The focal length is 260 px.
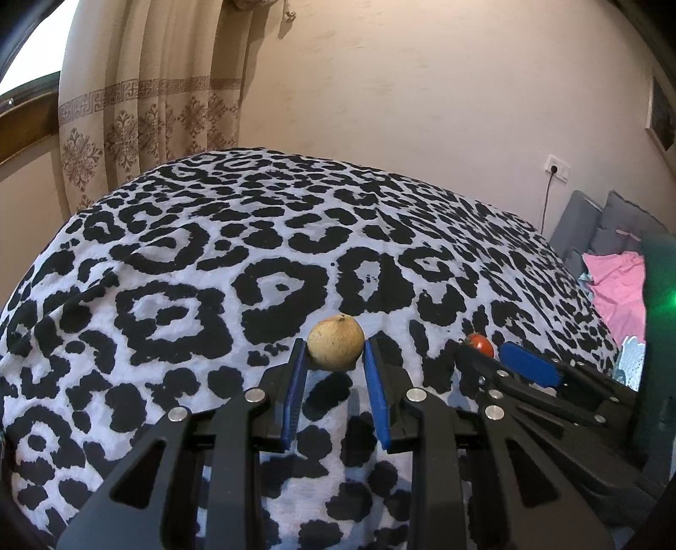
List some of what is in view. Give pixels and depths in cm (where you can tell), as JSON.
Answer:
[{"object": "curtain", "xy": [140, 105]}, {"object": "round tan fruit", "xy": [335, 347], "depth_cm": 11.2}, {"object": "leopard-print cloth", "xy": [253, 262], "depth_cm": 20.1}, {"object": "tomato", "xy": [479, 345]}]

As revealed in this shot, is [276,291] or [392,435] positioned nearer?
[392,435]

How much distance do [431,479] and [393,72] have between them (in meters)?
1.16

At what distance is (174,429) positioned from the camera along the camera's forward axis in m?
0.06

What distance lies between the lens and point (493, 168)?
3.083ft

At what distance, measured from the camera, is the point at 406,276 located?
22.2cm

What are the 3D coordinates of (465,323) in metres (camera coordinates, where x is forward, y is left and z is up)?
(0.199, -0.111, -0.037)

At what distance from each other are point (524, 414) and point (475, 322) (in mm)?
142

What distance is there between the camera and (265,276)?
0.19 m

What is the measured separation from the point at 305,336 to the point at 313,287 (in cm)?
4.4

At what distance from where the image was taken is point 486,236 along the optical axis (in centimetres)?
33.3

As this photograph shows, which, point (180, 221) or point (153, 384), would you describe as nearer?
point (153, 384)

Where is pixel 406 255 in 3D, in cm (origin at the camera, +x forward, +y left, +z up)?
(24.2, -6.9, 2.2)

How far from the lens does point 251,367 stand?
0.462 ft

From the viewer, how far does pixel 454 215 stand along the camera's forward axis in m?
0.36

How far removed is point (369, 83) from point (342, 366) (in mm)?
1101

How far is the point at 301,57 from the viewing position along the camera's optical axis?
0.78 metres

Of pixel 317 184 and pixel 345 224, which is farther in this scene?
pixel 317 184
